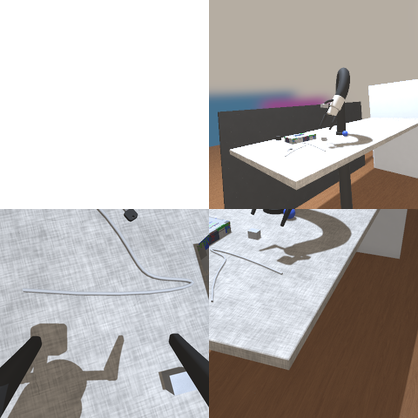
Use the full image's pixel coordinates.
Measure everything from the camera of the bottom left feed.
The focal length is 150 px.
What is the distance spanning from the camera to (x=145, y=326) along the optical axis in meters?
0.221

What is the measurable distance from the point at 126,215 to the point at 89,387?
0.263 m

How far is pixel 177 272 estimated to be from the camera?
23.9 centimetres

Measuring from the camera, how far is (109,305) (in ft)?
0.729

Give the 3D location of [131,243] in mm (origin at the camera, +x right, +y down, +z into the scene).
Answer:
(43, -110, 242)

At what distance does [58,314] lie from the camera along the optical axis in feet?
0.705

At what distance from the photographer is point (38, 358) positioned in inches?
7.99

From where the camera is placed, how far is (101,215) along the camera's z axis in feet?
0.812

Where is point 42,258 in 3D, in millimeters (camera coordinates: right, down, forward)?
(-92, -81, 227)

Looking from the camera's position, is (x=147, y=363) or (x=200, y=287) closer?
(x=147, y=363)

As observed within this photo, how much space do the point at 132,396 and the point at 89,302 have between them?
5.47 inches

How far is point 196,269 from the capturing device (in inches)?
9.54

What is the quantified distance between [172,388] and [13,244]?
294 millimetres

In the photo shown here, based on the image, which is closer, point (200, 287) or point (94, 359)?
point (94, 359)

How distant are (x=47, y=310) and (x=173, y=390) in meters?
0.192

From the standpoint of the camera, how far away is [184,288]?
23.1 cm
